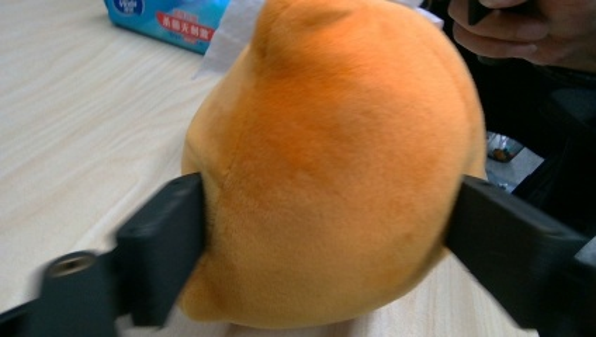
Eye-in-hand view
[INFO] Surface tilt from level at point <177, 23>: 86°
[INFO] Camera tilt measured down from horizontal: 42°
